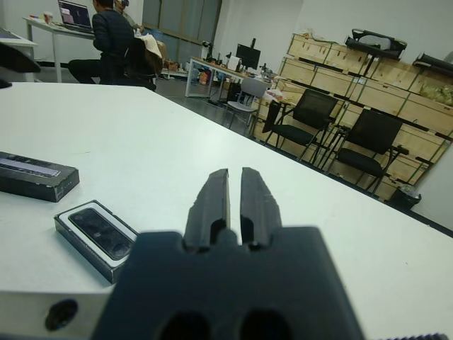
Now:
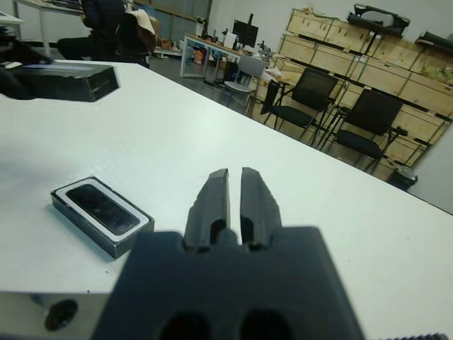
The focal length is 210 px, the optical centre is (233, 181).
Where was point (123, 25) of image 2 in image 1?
[132, 49]
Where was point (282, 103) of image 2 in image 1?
[284, 122]
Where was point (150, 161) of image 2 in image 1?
[151, 184]
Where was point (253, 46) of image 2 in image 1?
[255, 68]
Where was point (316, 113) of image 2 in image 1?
[316, 132]
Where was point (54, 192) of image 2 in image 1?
[57, 216]
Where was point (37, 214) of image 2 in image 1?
[39, 238]
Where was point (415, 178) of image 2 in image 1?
[418, 197]
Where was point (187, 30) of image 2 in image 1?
[193, 53]
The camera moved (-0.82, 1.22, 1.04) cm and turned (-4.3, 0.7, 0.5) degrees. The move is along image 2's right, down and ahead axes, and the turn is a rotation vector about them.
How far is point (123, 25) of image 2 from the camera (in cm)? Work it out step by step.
Same point in image 1: (132, 49)
Lens distortion: small
Without the rotation = (132, 49) rotated by (4.3, -0.7, -0.5) degrees = (122, 26)
Shift in x = 122 - 123 = -1 px, too small to triangulate
Estimated depth ≈ 188.1 cm
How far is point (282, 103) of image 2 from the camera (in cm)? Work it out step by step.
Same point in image 1: (284, 122)
Lens distortion: small
Without the rotation = (284, 122) rotated by (4.3, -0.7, -0.5) degrees = (282, 104)
Shift in y = 104 - 103 = 1 px, too small to triangulate
Estimated depth ≈ 274.4 cm
